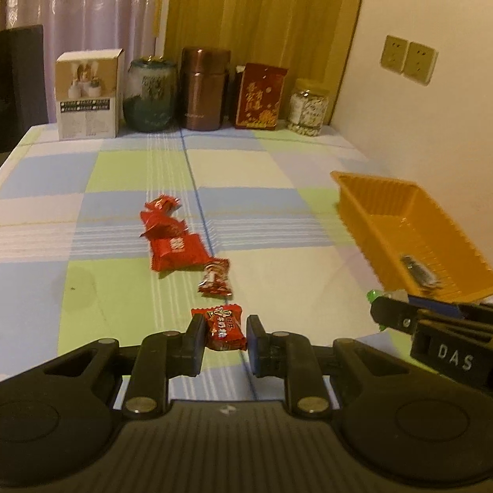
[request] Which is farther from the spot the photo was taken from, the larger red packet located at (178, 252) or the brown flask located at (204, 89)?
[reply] brown flask
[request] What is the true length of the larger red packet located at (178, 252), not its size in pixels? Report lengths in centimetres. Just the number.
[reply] 6.1
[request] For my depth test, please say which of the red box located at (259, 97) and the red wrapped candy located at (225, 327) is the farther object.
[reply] red box
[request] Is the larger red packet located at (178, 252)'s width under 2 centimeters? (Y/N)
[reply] N.
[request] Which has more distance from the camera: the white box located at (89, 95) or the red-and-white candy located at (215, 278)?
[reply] white box
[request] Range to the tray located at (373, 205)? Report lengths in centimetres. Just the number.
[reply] 46.3
